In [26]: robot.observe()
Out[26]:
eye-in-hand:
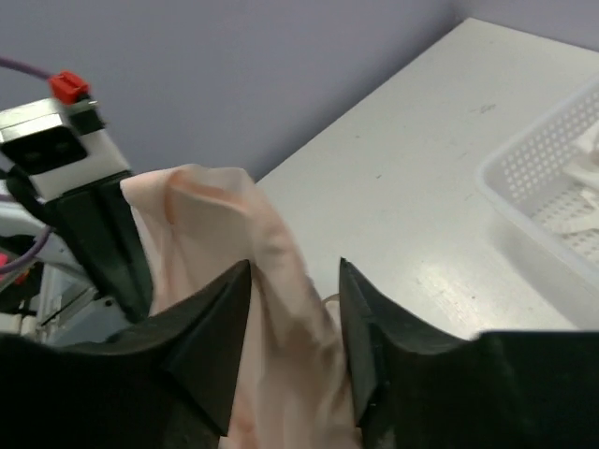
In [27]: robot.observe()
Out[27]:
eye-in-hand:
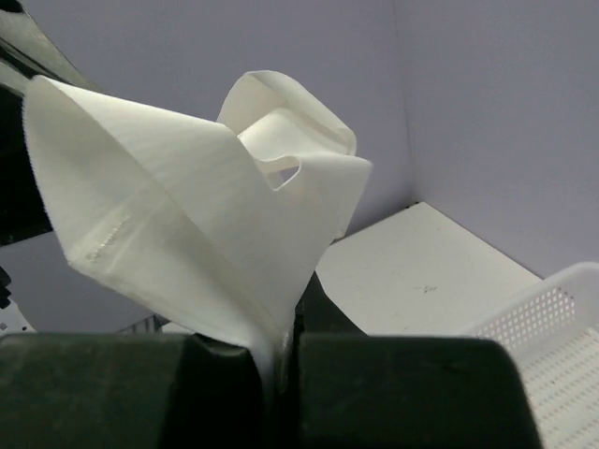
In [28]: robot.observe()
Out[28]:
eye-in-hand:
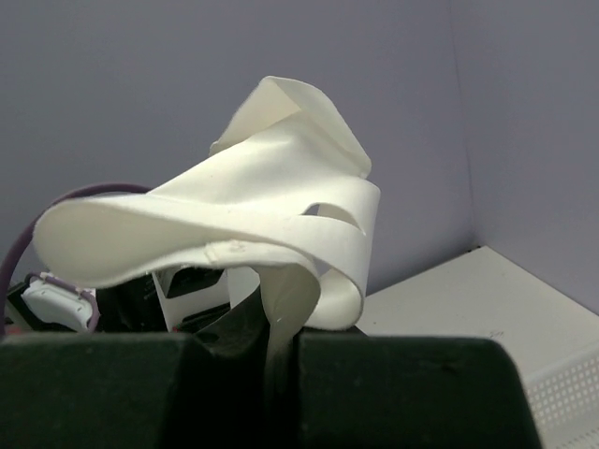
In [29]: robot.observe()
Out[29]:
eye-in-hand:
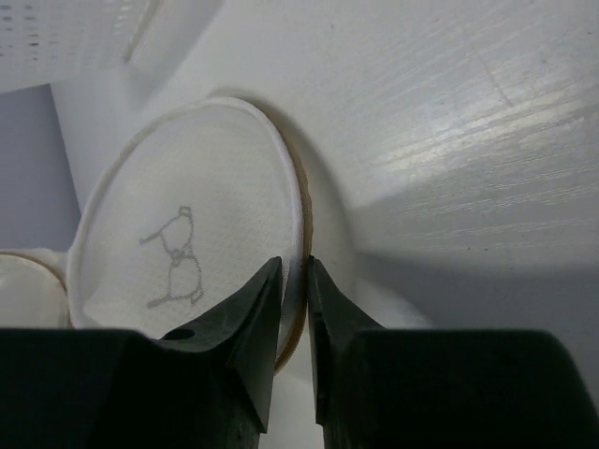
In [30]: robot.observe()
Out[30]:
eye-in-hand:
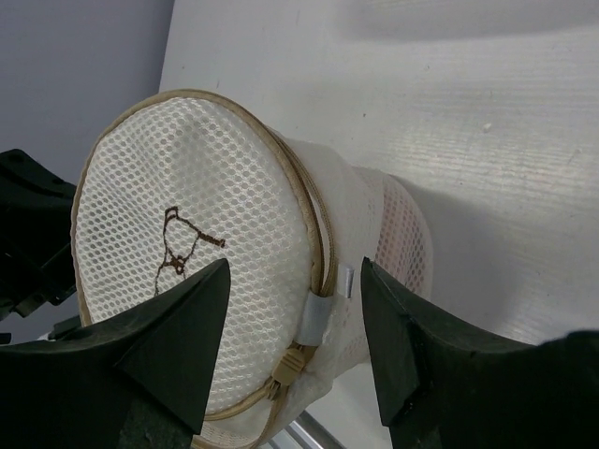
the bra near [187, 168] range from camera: 173 millimetres
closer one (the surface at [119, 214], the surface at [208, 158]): the surface at [208, 158]
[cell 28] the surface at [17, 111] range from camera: 622 millimetres
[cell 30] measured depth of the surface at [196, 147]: 169 millimetres
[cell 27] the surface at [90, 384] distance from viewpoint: 31 millimetres
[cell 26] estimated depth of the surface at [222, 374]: 96 millimetres
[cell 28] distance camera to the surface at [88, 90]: 638 millimetres
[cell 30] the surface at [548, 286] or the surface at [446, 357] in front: the surface at [446, 357]
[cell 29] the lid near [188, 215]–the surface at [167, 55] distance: 131 millimetres
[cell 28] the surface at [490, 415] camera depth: 29 millimetres
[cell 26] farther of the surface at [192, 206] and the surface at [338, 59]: the surface at [338, 59]
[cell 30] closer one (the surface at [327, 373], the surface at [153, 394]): the surface at [153, 394]
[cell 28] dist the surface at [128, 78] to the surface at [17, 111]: 193 millimetres
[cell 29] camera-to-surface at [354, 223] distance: 149 millimetres
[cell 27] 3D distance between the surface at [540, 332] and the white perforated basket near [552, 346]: 35 millimetres
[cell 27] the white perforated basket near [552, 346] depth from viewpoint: 557 millimetres
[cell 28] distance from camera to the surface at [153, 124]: 686 millimetres
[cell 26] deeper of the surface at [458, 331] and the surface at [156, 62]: the surface at [156, 62]
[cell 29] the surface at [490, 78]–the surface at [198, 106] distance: 154 millimetres
